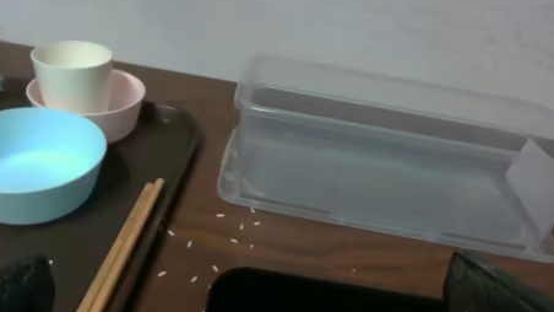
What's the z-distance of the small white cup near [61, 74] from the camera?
36.5 cm.
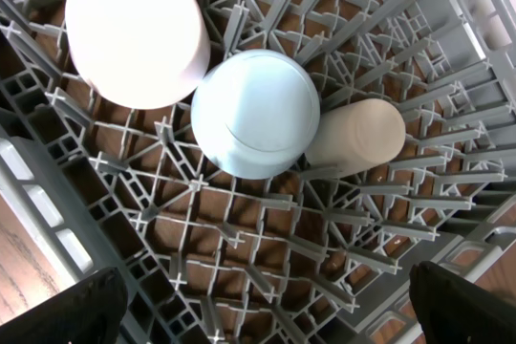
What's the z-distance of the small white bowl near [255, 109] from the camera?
25.2 cm.
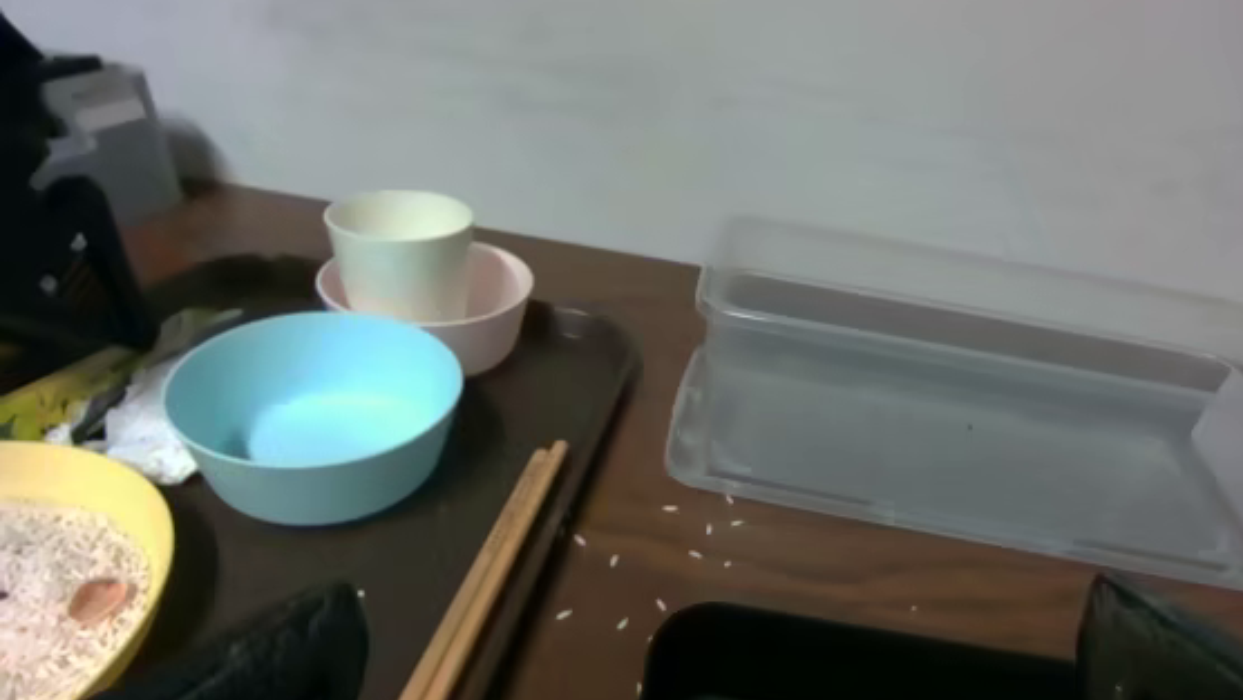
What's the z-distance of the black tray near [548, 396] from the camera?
41.8 cm.
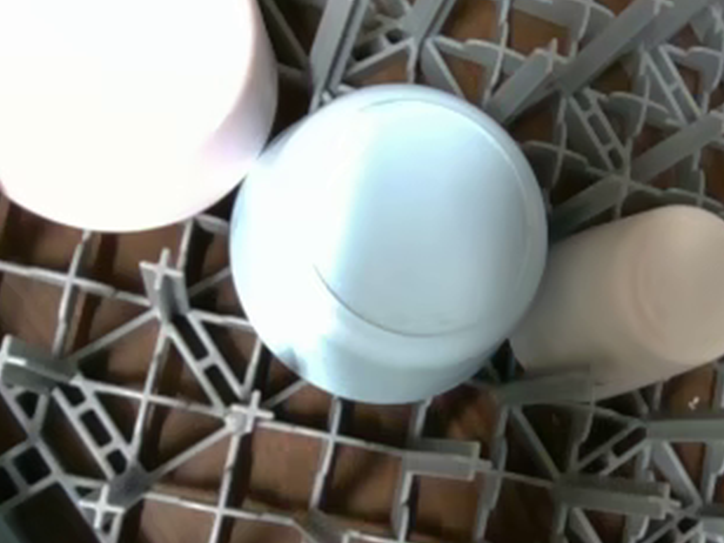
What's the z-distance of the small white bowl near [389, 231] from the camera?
25.3 cm.
